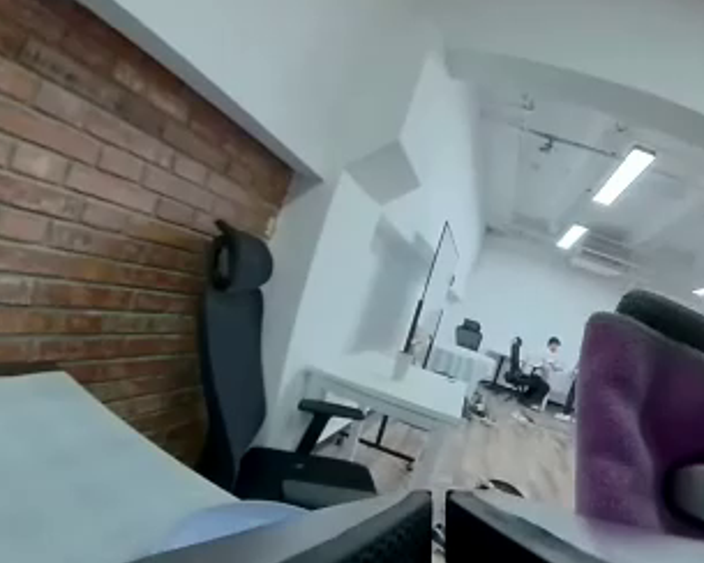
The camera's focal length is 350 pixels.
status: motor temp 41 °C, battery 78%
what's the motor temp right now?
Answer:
the motor temp is 41 °C.
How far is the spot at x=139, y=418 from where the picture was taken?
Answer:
0.914 m
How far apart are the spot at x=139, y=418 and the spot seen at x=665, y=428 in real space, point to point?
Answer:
1.148 m
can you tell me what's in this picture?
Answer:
it's a tilted view of a white office with a brick wall, desks, black office chairs, something purple and fuzzy on the right, and a person sitting in the background.
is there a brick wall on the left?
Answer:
yes, there's a brick wall on the left side.
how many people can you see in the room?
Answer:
just one
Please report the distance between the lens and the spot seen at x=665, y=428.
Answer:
0.103 m
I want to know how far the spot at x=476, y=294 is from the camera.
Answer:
4.397 m
